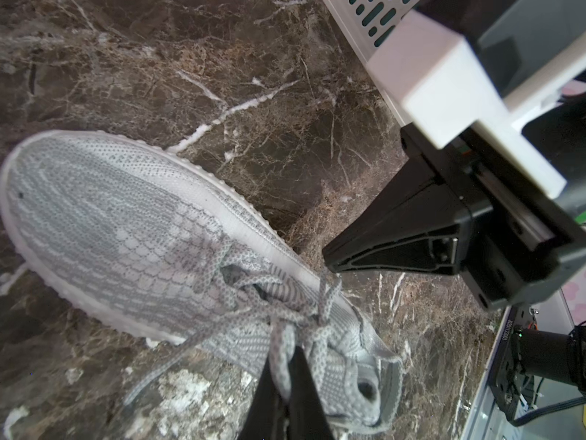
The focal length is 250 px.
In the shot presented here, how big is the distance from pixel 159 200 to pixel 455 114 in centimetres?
13.5

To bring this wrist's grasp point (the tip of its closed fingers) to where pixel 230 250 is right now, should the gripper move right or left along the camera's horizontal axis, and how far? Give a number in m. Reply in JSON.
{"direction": "left", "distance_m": 0.033}

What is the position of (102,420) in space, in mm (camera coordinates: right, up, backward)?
(-100, -99, -126)

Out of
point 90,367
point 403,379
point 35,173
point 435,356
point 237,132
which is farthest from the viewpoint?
point 435,356

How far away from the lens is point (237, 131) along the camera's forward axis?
0.19 metres

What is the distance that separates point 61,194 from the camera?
0.11 metres

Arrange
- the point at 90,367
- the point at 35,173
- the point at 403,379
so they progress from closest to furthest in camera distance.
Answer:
the point at 35,173
the point at 90,367
the point at 403,379

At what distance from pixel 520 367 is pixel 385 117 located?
1.342ft

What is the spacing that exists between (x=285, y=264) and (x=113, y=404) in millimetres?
116

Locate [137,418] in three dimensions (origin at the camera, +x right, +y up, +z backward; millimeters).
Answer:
(-87, -103, -134)

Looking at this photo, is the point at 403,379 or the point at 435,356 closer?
the point at 403,379

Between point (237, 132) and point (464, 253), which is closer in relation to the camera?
point (464, 253)

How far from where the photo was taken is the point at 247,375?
172 millimetres

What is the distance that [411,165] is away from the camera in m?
0.14

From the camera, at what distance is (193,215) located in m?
0.14

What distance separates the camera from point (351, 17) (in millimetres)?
267

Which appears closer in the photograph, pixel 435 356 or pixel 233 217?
pixel 233 217

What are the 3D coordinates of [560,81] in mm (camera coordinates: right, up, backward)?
(68, 33, -64)

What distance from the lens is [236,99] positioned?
19.5 cm

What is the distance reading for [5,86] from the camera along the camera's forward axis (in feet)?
0.40

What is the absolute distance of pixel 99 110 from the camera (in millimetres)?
144

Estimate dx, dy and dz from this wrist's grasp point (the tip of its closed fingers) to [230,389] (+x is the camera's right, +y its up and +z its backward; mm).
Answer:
(-39, -56, -68)

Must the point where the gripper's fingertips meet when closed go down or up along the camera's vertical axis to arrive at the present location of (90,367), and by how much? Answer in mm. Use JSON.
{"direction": "down", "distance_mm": 23}

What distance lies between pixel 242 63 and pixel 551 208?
8.36 inches

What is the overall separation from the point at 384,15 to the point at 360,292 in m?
0.26

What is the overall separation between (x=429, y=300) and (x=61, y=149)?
35.6 centimetres

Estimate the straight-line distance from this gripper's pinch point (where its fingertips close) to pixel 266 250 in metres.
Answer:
0.07
